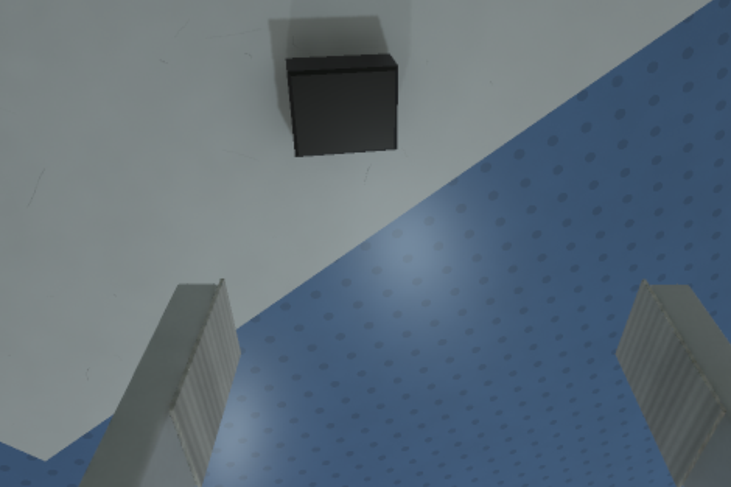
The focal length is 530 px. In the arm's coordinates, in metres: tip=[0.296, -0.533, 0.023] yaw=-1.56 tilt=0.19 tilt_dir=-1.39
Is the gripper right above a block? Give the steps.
Block: at (342, 103)
Where the gripper would land: (358, 122)
Gap right in the image ≈ -0.006 m
Gap up in the image ≈ 0.008 m
Image right, in the arm's axes = (cos(yaw), sin(yaw)) = (cos(-1.56), sin(-1.56)) = (0.011, -1.000)
Image up, in the arm's axes = (-sin(yaw), cos(yaw)) = (1.000, 0.011)
Move = gap right · image right + gap up · image up = -0.006 · (0.011, -1.000) + 0.008 · (1.000, 0.011) = (0.008, 0.006) m
New position = tip + move = (0.296, -0.533) + (0.008, 0.006) = (0.304, -0.527) m
Distance to move = √(0.008² + 0.006²) = 0.010 m
Lined up (within 0.02 m)? 0.010 < 0.02, so yes
